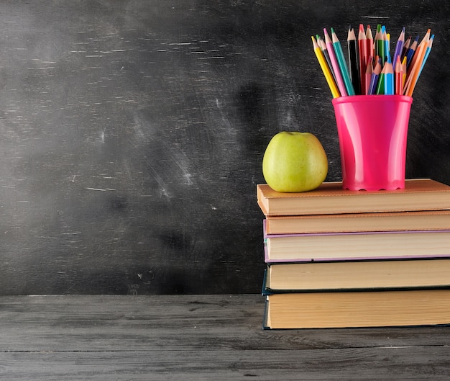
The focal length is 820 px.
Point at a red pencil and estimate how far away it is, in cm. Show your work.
Location: (362, 56)
Edge pixels: (361, 24), (363, 93)
Size in the image = √((363 - 361)² + (93 - 24)²) = 69 px
Real size ≈ 7.8 cm
Depth = focal length · real size / size in the image = 820 · 7.8 / 69 = 92.7 cm
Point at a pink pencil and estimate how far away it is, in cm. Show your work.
Location: (335, 64)
Edge pixels: (324, 28), (344, 96)
Size in the image = √((344 - 324)² + (96 - 28)²) = 71 px
Real size ≈ 7.9 cm
Depth = focal length · real size / size in the image = 820 · 7.9 / 71 = 91.2 cm
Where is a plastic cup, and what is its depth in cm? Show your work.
Location: (372, 140)
Edge pixels: (372, 95), (373, 189)
Size in the image = √((373 - 372)² + (189 - 95)²) = 94 px
Real size ≈ 10.6 cm
Depth = focal length · real size / size in the image = 820 · 10.6 / 94 = 92.5 cm
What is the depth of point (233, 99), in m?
1.048
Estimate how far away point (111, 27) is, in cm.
104.4
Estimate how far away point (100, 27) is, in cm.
104.5
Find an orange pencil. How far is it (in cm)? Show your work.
Location: (416, 65)
Edge pixels: (407, 95), (428, 29)
Size in the image = √((428 - 407)² + (95 - 29)²) = 69 px
Real size ≈ 7.8 cm
Depth = focal length · real size / size in the image = 820 · 7.8 / 69 = 92.7 cm
